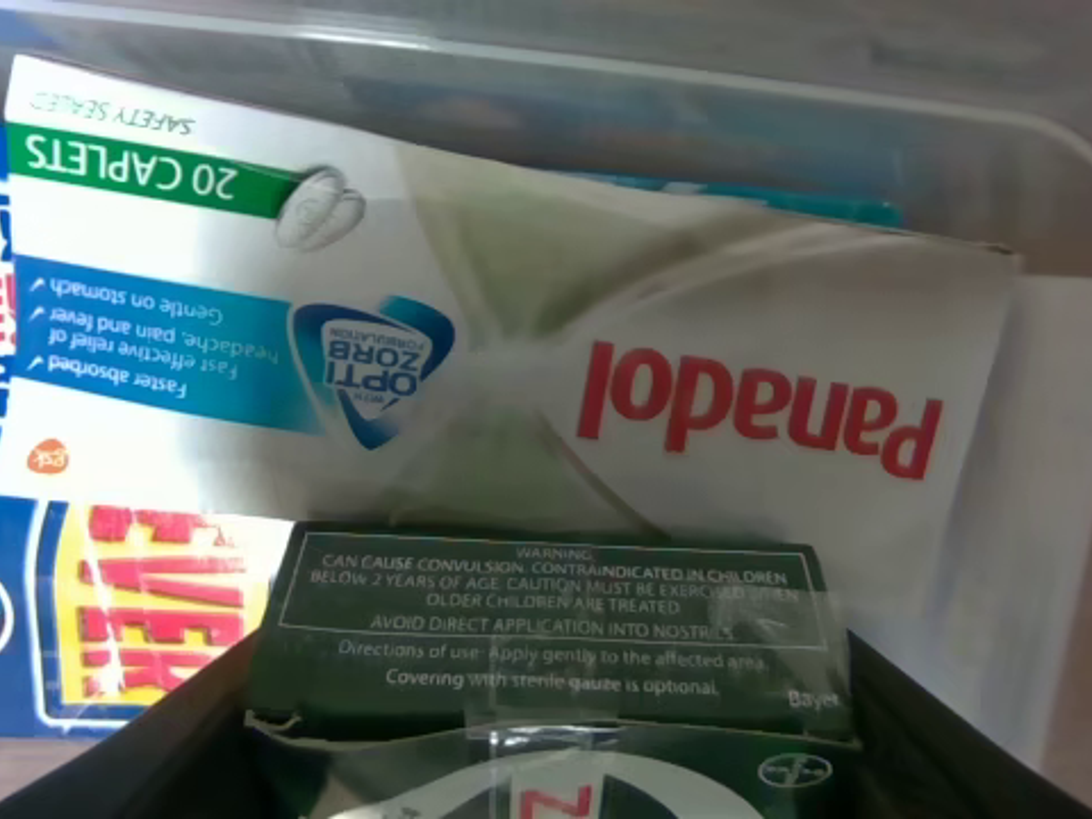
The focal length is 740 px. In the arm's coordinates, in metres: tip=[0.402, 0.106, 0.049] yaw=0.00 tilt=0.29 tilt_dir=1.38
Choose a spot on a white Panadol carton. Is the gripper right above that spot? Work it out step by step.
White Panadol carton: pixel (362, 326)
Spot straight below the gripper: (553, 677)
Offset right in the picture ~ -0.022 m
Offset up in the picture ~ 0.045 m
Picture right, in the arm's axes = (cos(yaw), sin(yaw)) = (cos(0.00), sin(0.00)) = (1.000, 0.000)
Picture up, in the arm's axes = (-sin(yaw), cos(yaw)) = (0.000, 1.000)
Move = offset right * picture right + offset up * picture up = -0.022 * (1.000, 0.000) + 0.045 * (0.000, 1.000) = (-0.022, 0.045) m
Goal = tip + move = (0.402, 0.106) + (-0.022, 0.045) = (0.380, 0.151) m
Distance to move = sqrt((-0.022)**2 + 0.045**2) = 0.050 m
Lined up (within 0.02 m)? 0.050 >= 0.02, so no
